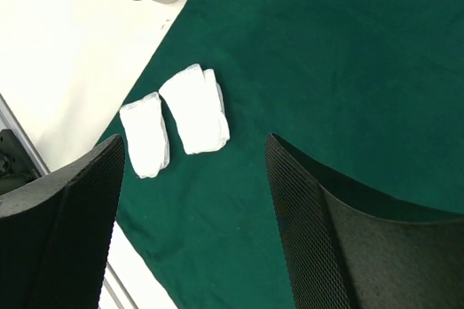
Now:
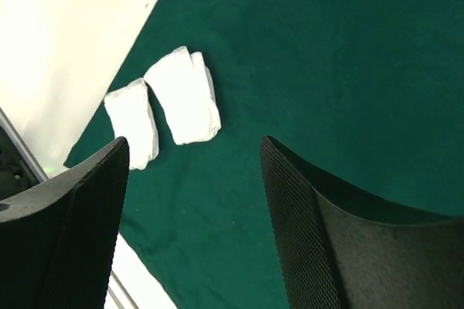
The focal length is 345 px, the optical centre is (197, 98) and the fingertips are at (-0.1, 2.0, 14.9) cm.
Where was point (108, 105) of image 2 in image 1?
[123, 116]
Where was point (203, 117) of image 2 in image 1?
[213, 128]
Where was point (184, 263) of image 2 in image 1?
[189, 268]
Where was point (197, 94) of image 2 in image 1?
[208, 107]
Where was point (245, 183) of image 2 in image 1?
[251, 191]
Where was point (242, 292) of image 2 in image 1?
[245, 297]
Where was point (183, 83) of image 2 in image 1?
[195, 96]
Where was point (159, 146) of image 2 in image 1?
[170, 156]
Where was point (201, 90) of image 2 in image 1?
[212, 103]
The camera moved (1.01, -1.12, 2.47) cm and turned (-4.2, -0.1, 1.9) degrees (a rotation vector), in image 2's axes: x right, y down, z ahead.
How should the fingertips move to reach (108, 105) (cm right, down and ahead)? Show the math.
In image 1: (123, 116)
Lens distortion: small
Corrected for the turn = (123, 116) rotated by (4.2, 0.1, -1.9) degrees = (124, 93)
Disparity in x = 124 − 108 = 16 px
Pixels from centre = 124 − 197 = -73 px
Depth = (focal length × move right − pixels from centre × move ahead) / disparity = (345 × 1.01 − (-73) × 2.47) / 16 = (348.45 − (-180.31)) / 16 = 528.76 / 16 = 33.0 cm
Right of the camera = (x − centre x) × depth / focal length = (108 − 197) × 33.0 / 345 = -8.5 cm
Down from the camera = (y − centre y) × depth / focal length = (105 − 98) × 33.0 / 345 = 0.7 cm
Offset = (right, down, depth) − fingertips = (-8.5, 0.7, 33.0) − (-0.1, 2.0, 14.9) = (-8.4, -1.3, 18.1) cm
Between the fingers? no
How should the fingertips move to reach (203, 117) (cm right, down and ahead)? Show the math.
In image 1: (213, 128)
Lens distortion: small
Corrected for the turn = (213, 128) rotated by (4.2, 0.1, -1.9) degrees = (214, 102)
Disparity in y = 102 − 117 = -15 px
Pixels from centre = 102 − 98 = 4 px
Depth = (focal length × move down − pixels from centre × move ahead) / disparity = (345 × (-1.12) − 4 × 2.47) / (-15) = (-386.4 − 9.88) / (-15) = -396.28 / (-15) = 26.4 cm
Right of the camera = (x − centre x) × depth / focal length = (203 − 197) × 26.4 / 345 = 0.5 cm
Down from the camera = (y − centre y) × depth / focal length = (117 − 98) × 26.4 / 345 = 1.5 cm
Offset = (right, down, depth) − fingertips = (0.5, 1.5, 26.4) − (-0.1, 2.0, 14.9) = (0.6, -0.5, 11.5) cm
Between the fingers? no
